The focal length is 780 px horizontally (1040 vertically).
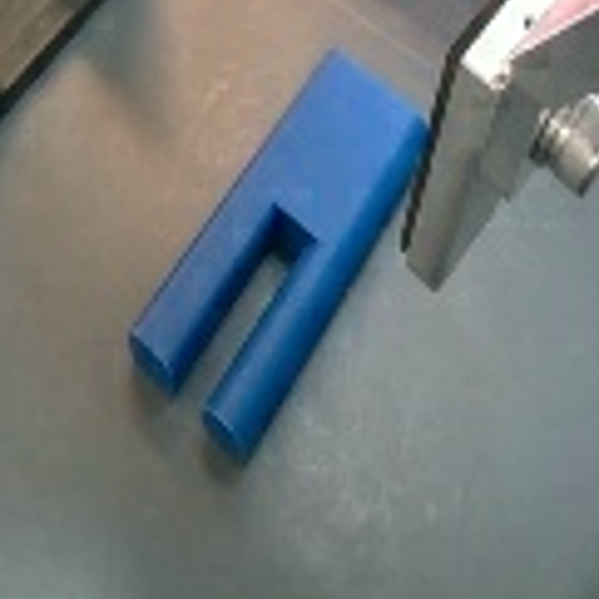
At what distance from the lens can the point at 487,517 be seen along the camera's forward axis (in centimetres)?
21.5

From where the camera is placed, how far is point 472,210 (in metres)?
0.127

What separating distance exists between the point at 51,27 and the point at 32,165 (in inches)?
1.57

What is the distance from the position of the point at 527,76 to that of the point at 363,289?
13.2 centimetres

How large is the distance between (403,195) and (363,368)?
0.046 metres

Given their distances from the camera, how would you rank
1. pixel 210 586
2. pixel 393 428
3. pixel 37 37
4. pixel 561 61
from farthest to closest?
pixel 37 37, pixel 393 428, pixel 210 586, pixel 561 61

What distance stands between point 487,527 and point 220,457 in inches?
2.81

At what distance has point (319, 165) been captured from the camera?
0.763 feet

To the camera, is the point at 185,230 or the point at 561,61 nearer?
the point at 561,61

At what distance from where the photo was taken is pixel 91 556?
198 mm

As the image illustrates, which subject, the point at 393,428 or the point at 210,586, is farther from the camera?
the point at 393,428

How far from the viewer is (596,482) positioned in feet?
0.730

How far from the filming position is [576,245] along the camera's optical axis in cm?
25.1

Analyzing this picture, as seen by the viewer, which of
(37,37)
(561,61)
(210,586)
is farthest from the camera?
(37,37)

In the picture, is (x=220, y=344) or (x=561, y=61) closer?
(x=561, y=61)

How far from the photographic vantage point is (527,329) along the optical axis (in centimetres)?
23.8

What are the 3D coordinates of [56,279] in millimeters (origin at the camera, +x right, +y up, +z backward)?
(-72, 4, -225)

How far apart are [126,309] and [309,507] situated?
0.067 metres

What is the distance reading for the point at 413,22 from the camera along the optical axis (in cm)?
28.0

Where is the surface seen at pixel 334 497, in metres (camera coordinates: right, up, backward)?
(0.009, -0.039, -0.212)

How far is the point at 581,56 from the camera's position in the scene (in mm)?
100

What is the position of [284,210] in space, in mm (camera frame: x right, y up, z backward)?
(-5, 20, -225)
